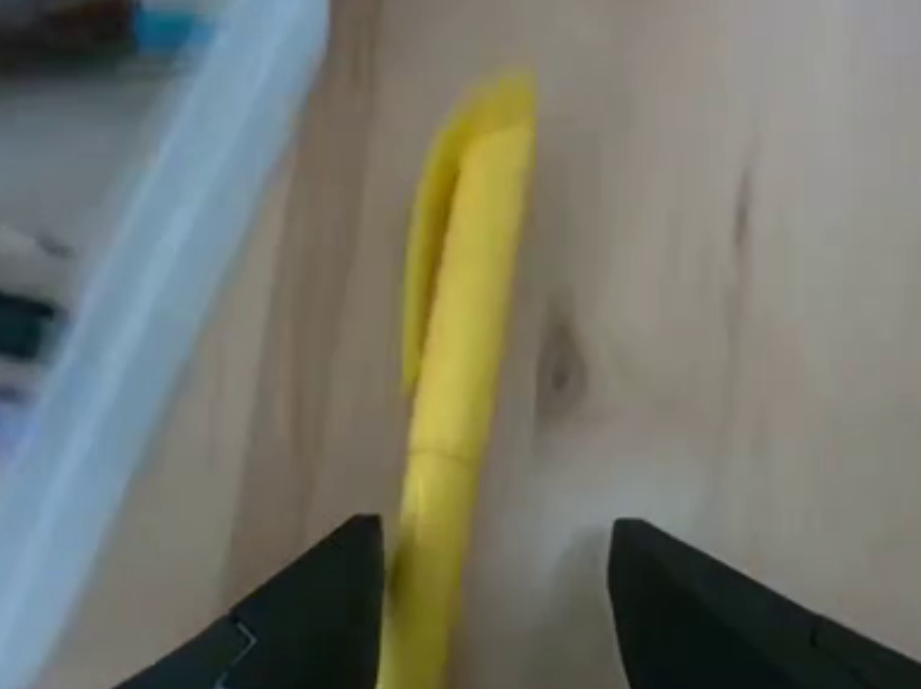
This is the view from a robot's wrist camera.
sideways alignment to the box at [149, 289]	5.3 cm left
side shift to align with the yellow pen at [454, 387]	0.6 cm left
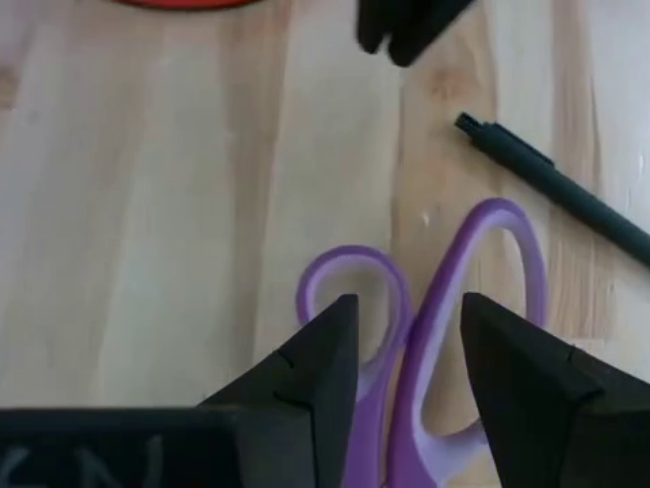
sideways alignment to the black pen at [597, 216]	7.6 cm right
